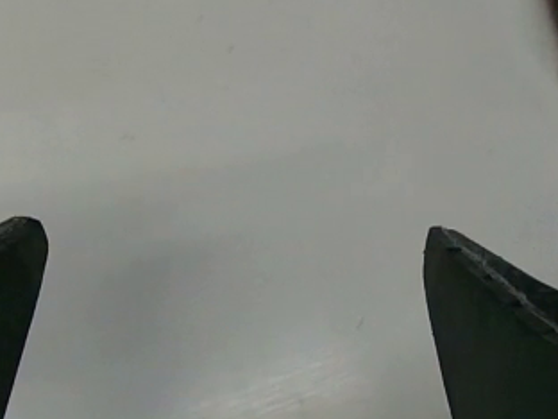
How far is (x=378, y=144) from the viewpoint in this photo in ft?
1.405

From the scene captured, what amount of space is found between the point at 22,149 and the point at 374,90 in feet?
0.696

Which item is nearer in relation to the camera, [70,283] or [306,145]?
[70,283]

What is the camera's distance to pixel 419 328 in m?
0.440

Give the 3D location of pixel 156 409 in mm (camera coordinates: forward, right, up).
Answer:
(361, -62, -101)

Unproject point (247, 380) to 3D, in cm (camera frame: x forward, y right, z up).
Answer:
(38.5, -1.7, -9.1)

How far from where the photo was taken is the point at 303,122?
0.404 meters

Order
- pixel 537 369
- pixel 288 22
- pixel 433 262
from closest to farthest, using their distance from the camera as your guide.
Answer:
1. pixel 537 369
2. pixel 433 262
3. pixel 288 22

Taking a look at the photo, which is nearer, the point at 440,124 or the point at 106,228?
the point at 106,228

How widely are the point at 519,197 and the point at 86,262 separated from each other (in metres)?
0.297

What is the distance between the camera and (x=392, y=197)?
43.2cm

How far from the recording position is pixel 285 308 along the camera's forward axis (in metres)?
0.396

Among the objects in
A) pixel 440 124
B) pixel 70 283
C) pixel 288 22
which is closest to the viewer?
pixel 70 283

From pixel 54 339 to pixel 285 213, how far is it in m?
0.140

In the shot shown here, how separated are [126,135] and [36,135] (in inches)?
1.76

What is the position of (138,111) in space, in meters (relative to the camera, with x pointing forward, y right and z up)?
(0.359, -0.073, 0.052)

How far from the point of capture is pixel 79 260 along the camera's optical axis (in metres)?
0.344

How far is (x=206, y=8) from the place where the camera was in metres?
0.378

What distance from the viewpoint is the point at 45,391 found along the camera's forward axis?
0.336 m

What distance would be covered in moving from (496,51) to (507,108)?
4.0 cm

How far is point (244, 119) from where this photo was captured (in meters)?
0.387

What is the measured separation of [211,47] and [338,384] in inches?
8.08

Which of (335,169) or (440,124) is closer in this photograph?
(335,169)
